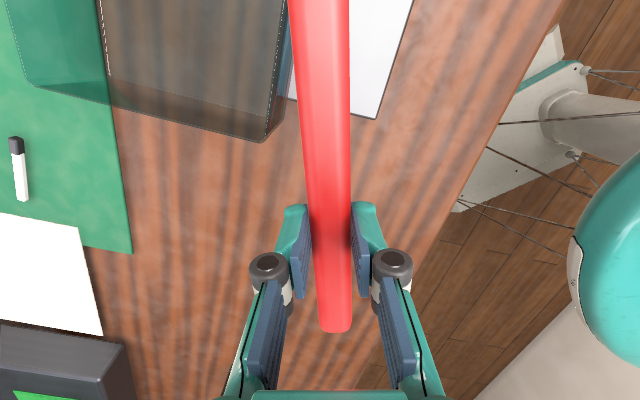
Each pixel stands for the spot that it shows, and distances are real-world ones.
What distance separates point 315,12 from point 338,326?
16.5 centimetres

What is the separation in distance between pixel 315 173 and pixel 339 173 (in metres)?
0.011

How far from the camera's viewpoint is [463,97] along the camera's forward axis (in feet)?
1.293

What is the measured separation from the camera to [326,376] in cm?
76.3

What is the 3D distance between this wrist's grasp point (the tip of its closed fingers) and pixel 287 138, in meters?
0.327

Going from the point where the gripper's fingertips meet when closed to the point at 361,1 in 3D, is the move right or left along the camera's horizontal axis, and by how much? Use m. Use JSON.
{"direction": "right", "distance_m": 0.048}

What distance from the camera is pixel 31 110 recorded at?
41.9 centimetres

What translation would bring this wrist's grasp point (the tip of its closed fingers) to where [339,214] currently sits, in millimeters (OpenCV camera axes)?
(4, -12, -6)

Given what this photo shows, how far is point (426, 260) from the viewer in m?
1.491

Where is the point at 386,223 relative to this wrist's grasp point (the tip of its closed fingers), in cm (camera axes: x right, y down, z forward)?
(12.2, 2.6, 37.1)

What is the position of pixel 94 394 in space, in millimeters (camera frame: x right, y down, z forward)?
(-555, 479, 651)

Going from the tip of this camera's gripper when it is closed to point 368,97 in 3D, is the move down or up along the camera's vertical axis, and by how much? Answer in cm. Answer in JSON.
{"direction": "up", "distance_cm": 17.1}

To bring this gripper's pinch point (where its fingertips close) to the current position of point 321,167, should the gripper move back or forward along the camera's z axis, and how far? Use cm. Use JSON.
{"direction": "back", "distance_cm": 1.8}

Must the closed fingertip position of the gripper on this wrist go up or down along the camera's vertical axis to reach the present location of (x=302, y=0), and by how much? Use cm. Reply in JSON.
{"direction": "up", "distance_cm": 8.6}

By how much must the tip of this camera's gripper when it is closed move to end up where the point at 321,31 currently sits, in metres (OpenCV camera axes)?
(-0.005, -0.078, -0.042)

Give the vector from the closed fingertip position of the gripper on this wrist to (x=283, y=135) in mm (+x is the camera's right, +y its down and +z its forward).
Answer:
(-65, -124, 297)

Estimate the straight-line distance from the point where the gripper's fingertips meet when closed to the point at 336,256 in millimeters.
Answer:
13

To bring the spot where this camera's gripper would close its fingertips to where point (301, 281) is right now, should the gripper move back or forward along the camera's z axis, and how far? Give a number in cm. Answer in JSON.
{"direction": "back", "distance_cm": 2.4}

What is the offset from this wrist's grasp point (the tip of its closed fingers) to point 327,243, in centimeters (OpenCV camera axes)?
(-0.1, 0.4, 0.2)
